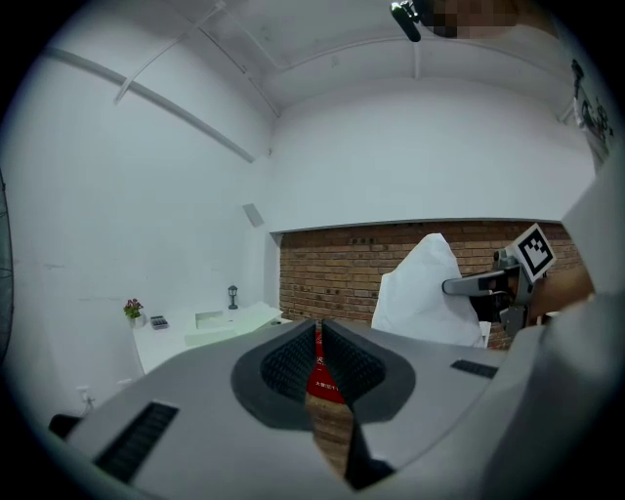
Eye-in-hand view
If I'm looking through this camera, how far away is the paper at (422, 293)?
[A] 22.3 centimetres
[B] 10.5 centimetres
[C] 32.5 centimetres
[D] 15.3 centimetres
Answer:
[A] 22.3 centimetres
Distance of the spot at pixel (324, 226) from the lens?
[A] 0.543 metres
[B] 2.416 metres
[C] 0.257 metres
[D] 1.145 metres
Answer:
[D] 1.145 metres
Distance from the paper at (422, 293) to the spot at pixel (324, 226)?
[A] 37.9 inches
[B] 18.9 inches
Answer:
[A] 37.9 inches
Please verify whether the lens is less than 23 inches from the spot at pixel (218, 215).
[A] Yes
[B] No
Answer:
[B] No
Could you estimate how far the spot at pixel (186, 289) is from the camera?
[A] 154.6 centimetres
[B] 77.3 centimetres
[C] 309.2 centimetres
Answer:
[B] 77.3 centimetres
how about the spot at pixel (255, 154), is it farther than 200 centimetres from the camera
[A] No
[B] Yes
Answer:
[A] No
